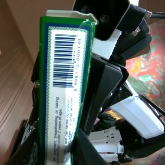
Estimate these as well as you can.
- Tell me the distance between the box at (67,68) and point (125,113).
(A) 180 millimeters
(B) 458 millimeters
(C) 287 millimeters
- C
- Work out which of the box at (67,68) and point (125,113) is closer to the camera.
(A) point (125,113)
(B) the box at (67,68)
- B
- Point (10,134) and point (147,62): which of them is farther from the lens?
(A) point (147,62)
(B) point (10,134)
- A
